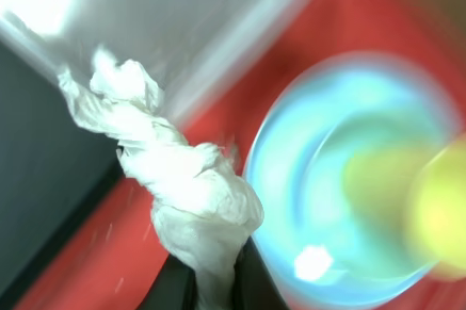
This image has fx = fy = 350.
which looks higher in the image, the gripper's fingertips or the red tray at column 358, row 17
the red tray at column 358, row 17
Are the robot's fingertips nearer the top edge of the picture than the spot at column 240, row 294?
yes
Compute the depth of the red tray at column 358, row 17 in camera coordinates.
10.7 inches
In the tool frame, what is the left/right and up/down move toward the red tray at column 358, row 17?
right by 4.4 inches; up by 1.2 inches
